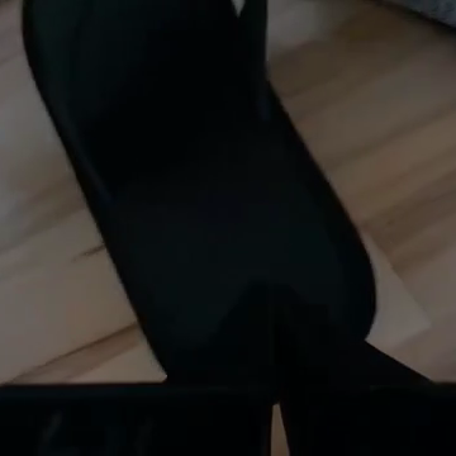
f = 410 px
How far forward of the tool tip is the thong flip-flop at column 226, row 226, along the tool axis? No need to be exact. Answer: 6 cm.
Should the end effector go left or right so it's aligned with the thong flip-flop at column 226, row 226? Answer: Left.
